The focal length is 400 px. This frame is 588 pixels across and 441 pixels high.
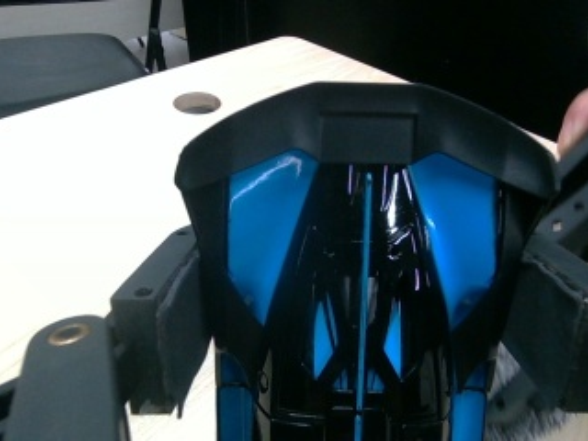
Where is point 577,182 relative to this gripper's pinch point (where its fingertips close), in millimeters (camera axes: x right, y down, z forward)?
(94, -22, 34)

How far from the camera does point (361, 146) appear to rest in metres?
0.066

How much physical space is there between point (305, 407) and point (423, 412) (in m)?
0.022

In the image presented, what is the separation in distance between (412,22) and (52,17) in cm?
127.6

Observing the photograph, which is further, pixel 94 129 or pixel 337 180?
pixel 94 129

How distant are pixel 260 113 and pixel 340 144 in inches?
0.59

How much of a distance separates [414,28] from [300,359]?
1167mm

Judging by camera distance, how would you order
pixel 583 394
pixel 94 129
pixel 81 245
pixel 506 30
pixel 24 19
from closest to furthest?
pixel 583 394 < pixel 81 245 < pixel 94 129 < pixel 506 30 < pixel 24 19

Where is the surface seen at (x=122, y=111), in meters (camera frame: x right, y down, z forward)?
(-0.170, -0.108, 0.402)

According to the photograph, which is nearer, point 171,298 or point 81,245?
point 171,298

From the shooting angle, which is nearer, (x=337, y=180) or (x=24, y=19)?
(x=337, y=180)

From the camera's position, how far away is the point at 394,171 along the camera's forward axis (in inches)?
2.66

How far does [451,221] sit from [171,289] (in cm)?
5.1

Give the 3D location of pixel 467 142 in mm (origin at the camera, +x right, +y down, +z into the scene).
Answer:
(29, -13, 66)

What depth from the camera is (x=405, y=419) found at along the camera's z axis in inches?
2.92

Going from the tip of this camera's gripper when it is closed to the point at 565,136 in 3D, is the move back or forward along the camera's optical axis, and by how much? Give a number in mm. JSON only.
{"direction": "forward", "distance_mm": 39}

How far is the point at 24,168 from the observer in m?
0.328

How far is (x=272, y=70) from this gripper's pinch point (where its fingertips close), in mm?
445

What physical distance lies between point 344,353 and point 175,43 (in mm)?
2066

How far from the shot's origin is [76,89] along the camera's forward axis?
920 millimetres

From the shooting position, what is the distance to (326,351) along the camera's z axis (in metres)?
0.075

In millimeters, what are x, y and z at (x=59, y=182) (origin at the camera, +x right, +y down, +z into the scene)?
(-183, -30, 319)

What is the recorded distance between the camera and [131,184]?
326 mm

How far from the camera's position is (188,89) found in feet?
1.477

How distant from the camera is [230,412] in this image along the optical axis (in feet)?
0.261

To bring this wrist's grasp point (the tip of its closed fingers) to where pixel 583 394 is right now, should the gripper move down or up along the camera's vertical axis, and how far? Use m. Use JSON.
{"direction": "down", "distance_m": 0.020}

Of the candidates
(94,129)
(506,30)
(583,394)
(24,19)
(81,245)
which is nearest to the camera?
(583,394)
